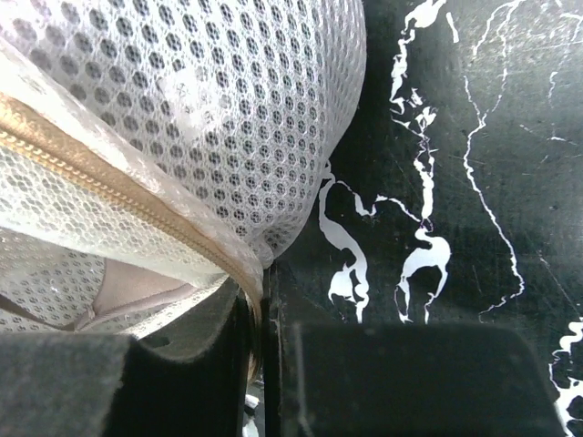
### I'd like to know which is nearer the camera: the point at 409,229 or the point at 135,94.
the point at 135,94

### Distance from camera: which is greater, the point at 465,288 or the point at 140,210?
the point at 465,288

### How far does the camera sit from the point at 26,242?
~15.8cm

### am i right that the point at 246,60 is further from camera than the point at 446,48
nope

